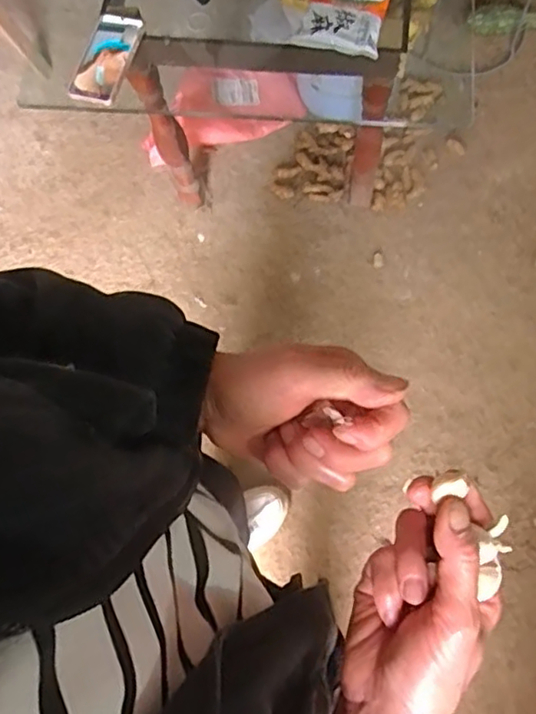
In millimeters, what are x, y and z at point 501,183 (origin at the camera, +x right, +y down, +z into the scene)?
(593, -442, 1465)

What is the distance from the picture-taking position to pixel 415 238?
142.4cm

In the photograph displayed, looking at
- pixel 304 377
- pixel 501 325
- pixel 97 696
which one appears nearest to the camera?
pixel 97 696

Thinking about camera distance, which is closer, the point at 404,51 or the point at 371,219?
the point at 404,51

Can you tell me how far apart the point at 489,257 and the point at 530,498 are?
560 millimetres

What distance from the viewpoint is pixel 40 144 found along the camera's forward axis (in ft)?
4.96

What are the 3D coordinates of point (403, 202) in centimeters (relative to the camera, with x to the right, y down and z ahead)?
(33.8, -38.6, 144.9)

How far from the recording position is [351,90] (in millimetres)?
1415

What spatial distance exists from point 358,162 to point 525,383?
0.60 meters

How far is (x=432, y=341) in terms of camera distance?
4.478 ft

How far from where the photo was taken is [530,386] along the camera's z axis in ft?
4.27

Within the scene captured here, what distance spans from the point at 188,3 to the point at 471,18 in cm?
76.9

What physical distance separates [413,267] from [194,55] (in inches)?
28.04

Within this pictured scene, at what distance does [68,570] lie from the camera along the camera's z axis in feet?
0.70

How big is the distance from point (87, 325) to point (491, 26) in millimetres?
1637

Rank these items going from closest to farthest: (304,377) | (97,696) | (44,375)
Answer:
1. (97,696)
2. (44,375)
3. (304,377)

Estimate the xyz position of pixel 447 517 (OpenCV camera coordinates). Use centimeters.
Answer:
(9.6, 8.5, 32.7)

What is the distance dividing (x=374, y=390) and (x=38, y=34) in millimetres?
1789

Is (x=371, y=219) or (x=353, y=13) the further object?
(x=371, y=219)

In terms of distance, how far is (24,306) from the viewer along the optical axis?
34.8 cm

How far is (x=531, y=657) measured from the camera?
1.20m

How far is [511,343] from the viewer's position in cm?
135.9

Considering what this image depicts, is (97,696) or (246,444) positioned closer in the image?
(97,696)
